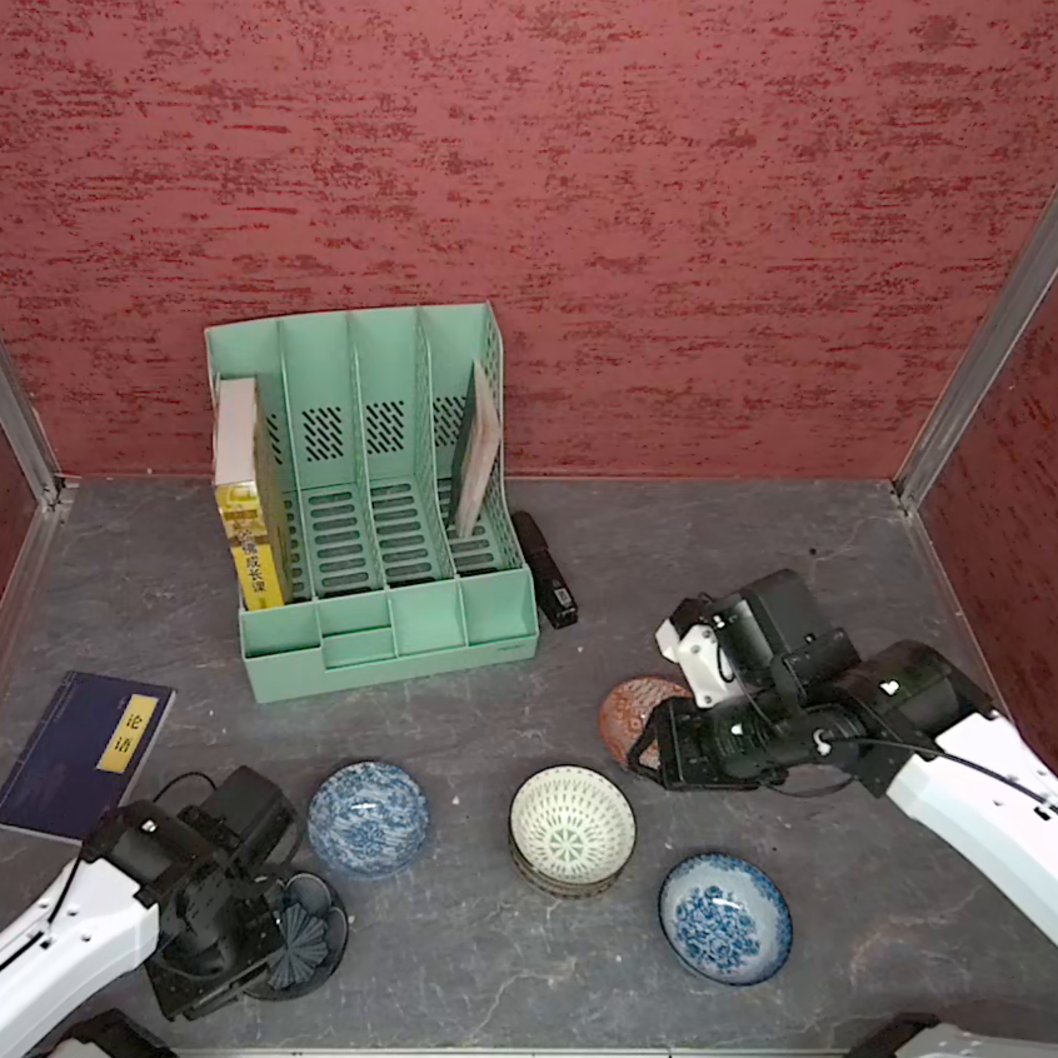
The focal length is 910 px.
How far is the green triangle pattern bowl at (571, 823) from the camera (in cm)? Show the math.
Real size ≈ 11.4 cm
Opposite edges: (527, 779), (615, 867)
Apparent size = √((615 − 527)² + (867 − 779)²) = 124 px
Distance = focal length × real size ÷ apparent size = 910 × 11.4 ÷ 124 = 83.7 cm
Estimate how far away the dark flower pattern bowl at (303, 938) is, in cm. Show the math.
Real size ≈ 10.9 cm
Opposite edges: (287, 999), (319, 877)
Apparent size = √((319 − 287)² + (999 − 877)²) = 126 px
Distance = focal length × real size ÷ apparent size = 910 × 10.9 ÷ 126 = 78.7 cm
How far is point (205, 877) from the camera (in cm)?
57.5
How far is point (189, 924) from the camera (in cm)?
58.7
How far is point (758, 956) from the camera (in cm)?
83.0
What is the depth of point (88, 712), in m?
1.00
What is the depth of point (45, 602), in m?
1.12
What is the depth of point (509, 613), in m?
1.07
